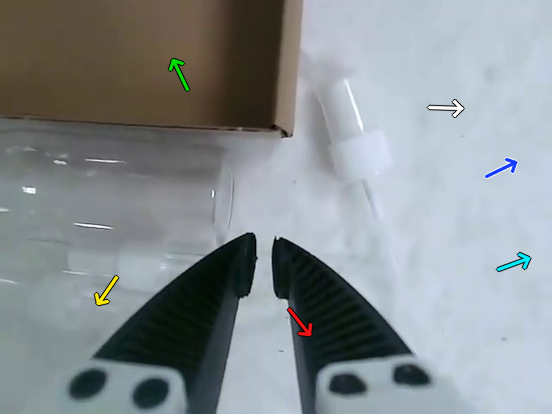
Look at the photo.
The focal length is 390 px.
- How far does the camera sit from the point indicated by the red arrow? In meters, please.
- 0.095 m
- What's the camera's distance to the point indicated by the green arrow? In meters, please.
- 0.174 m
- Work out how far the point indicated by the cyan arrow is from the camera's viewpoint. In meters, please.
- 0.183 m
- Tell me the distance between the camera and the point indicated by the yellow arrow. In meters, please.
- 0.182 m
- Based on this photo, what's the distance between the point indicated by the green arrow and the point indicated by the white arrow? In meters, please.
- 0.130 m
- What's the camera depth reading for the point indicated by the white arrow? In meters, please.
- 0.174 m
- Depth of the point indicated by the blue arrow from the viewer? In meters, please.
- 0.177 m
